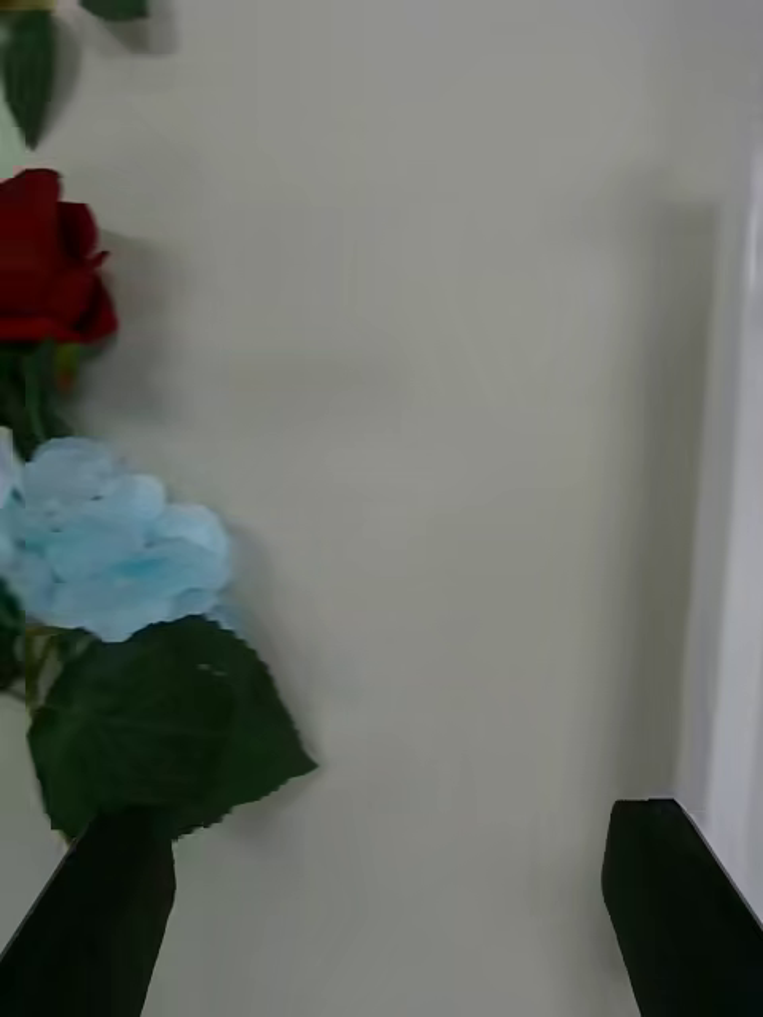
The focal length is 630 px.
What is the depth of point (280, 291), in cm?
26.1
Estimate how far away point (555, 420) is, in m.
0.232
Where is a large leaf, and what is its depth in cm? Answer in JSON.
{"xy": [189, 722], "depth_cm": 23.3}
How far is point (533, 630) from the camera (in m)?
0.236
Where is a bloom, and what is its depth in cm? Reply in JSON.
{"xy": [48, 259], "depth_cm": 23.9}
